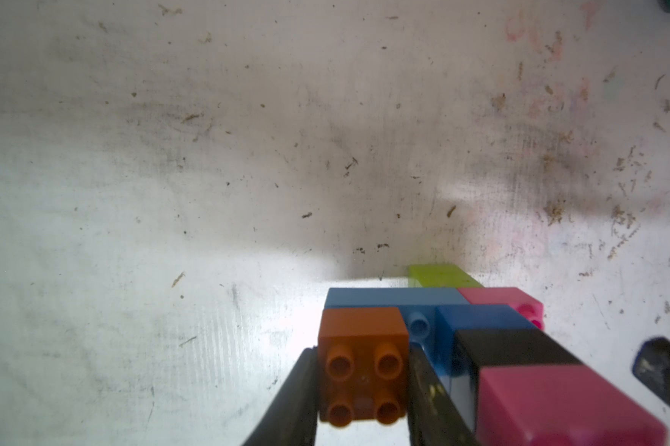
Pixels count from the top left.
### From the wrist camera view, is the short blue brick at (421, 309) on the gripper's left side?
no

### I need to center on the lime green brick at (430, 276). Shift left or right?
Hmm, right.

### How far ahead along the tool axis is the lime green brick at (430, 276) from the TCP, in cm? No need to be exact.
Approximately 6 centimeters.

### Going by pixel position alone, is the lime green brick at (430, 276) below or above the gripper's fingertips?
In the picture, the lime green brick at (430, 276) is above the gripper's fingertips.

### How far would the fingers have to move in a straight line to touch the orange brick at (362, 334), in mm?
I estimate 16 millimeters.

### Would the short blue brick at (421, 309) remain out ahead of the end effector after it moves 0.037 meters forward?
no

